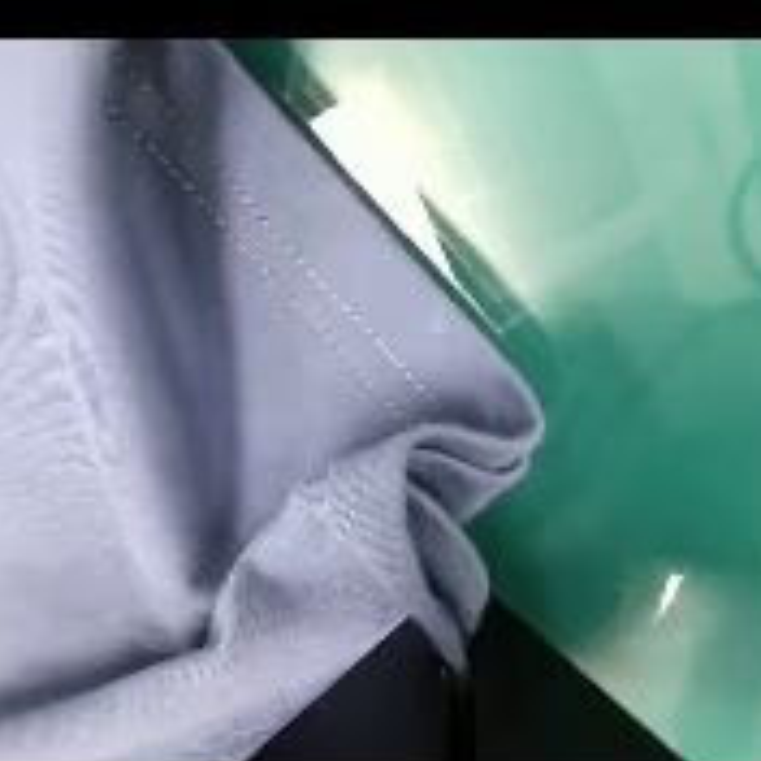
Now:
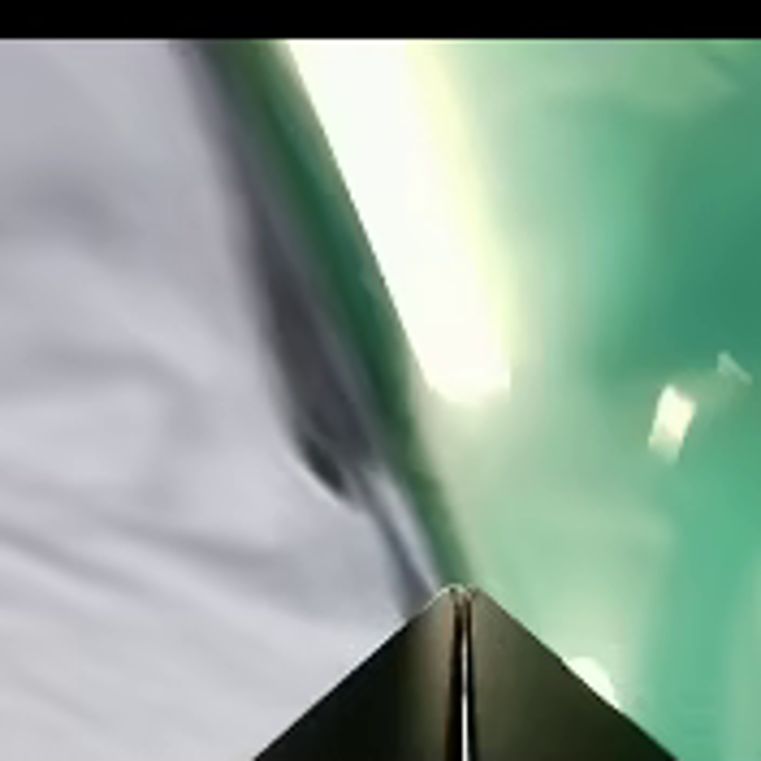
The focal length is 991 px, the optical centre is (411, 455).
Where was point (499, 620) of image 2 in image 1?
on the gripper
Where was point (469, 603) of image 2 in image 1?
on the gripper
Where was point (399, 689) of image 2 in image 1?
on the gripper
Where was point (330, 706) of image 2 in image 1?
on the gripper
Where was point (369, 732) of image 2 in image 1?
on the gripper
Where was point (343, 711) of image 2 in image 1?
on the gripper
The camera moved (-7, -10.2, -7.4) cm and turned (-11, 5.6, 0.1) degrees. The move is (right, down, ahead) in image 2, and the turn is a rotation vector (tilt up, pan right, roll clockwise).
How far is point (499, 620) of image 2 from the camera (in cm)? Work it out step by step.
In image 1: it moves with the camera, so can't triangulate
Depth ≈ 15.1 cm
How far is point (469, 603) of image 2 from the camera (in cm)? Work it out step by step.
In image 1: it moves with the camera, so can't triangulate
Depth ≈ 16.0 cm
